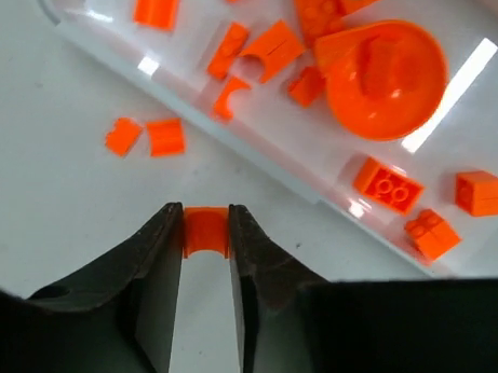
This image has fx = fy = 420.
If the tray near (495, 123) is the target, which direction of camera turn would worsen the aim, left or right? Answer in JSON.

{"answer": "left"}

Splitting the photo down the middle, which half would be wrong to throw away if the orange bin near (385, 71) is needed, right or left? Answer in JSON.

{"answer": "right"}

